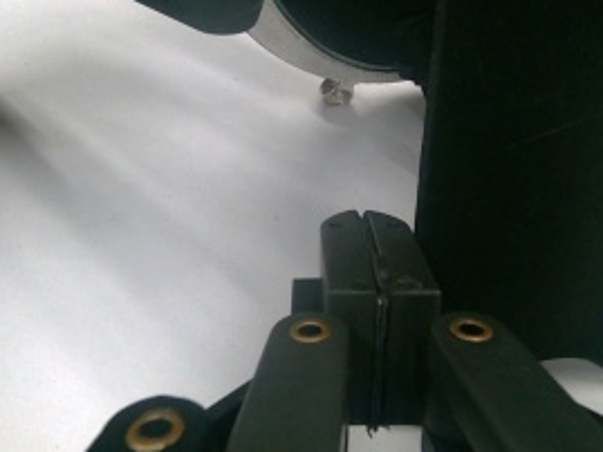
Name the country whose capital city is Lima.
Peru
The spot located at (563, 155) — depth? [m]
0.088
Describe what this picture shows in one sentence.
A closed dark robot gripper points over a white surface, with a large black panel on the right and a partly visible round-edged object with a small shiny piece on its rim at the top.
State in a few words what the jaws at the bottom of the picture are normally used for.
Gripping and holding objects
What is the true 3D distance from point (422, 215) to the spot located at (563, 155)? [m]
0.029
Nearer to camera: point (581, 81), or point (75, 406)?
point (581, 81)
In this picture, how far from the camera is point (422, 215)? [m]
0.089
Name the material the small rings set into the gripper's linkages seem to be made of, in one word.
Metal
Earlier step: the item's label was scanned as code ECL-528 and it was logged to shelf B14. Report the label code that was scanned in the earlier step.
The scanned label code was ECL-528.
